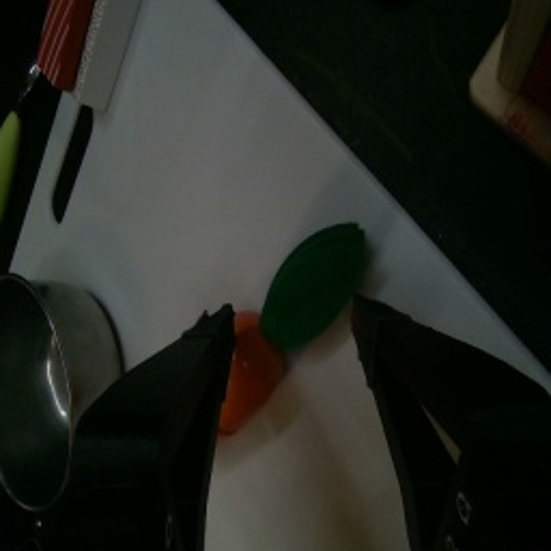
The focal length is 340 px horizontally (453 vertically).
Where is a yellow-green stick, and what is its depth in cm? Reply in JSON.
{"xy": [11, 153], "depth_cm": 28.5}
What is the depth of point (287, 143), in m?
0.172
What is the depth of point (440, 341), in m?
0.098
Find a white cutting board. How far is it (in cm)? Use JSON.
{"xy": [194, 196], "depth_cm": 20.1}
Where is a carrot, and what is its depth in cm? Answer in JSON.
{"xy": [250, 382], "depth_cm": 15.6}
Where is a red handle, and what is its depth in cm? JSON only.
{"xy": [65, 50], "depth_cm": 19.8}
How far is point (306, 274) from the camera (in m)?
0.149
